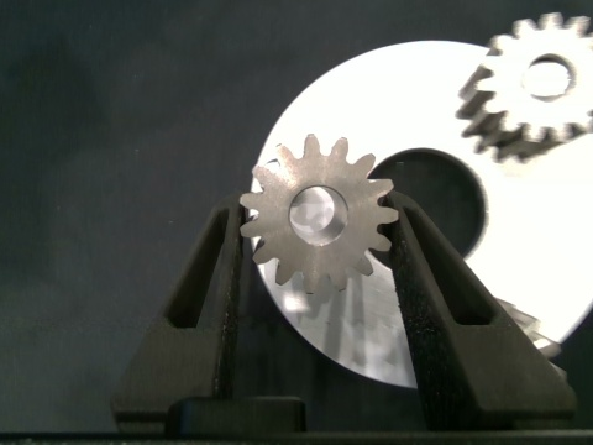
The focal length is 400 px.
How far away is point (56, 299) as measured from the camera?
191 mm

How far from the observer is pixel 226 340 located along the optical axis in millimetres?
77

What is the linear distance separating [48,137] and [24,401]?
5.22 inches

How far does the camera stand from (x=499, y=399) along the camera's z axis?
0.216 feet

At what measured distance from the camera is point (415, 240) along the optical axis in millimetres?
99

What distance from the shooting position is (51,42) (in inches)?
7.84

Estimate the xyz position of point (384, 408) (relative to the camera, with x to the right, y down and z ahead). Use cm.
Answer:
(3.6, 7.7, 16.8)

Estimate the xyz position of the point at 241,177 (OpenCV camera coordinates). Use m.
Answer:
(-0.025, -0.020, 0.181)

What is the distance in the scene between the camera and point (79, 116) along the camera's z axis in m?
0.19

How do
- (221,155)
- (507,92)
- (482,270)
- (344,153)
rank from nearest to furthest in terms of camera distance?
(344,153) < (507,92) < (482,270) < (221,155)

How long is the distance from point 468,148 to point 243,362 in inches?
5.08

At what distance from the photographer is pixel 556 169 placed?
0.15 meters

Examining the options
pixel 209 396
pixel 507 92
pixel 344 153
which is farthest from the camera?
pixel 507 92

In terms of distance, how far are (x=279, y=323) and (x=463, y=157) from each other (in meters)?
0.10

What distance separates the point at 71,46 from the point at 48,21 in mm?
20

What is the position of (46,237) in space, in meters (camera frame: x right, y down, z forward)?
(-0.126, 0.008, 0.194)

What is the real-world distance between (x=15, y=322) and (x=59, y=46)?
14.2cm

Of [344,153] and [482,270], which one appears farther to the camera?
[482,270]

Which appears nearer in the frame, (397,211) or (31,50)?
(397,211)

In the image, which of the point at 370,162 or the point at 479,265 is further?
the point at 479,265

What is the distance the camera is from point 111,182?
0.623 feet

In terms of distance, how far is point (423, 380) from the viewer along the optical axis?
91mm

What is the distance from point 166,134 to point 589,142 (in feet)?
0.57
